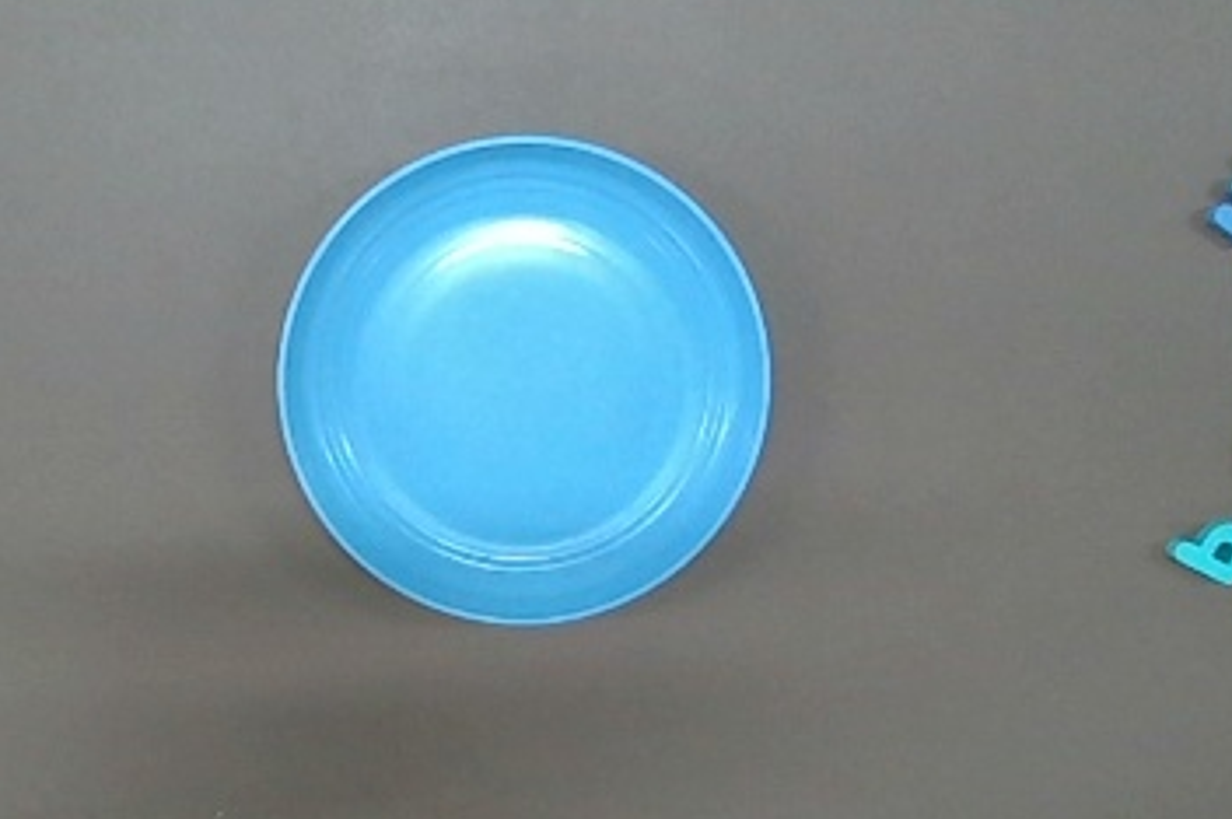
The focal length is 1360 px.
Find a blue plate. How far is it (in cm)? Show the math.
Pixel: (526, 362)
Edge pixels: (278, 381), (768, 381)
Size in pixels = 768 - 278 = 490 px
True size ≈ 19.7 cm
Depth = focal length · true size / size in pixels = 1360 · 19.7 / 490 = 54.7 cm
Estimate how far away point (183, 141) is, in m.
0.556
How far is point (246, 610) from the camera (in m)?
0.581
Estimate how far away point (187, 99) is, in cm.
55.4
